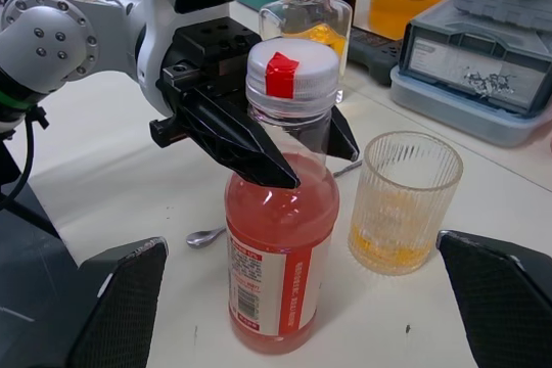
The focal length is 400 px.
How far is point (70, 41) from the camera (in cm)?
23.3
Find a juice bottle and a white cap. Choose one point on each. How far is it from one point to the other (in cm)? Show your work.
Juice bottle: at (279, 227), depth ≈ 19.2 cm
White cap: at (286, 89), depth ≈ 14.9 cm
Offset in the image plane ≈ 5.2 cm
Depth offset = 19.2 − 14.9 = 4.3 cm
Total distance = √(offset in the image plane² + depth offset²) = √(5.2² + 4.3²) = 6.7 cm
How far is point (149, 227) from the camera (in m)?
0.359
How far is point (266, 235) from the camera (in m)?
0.194
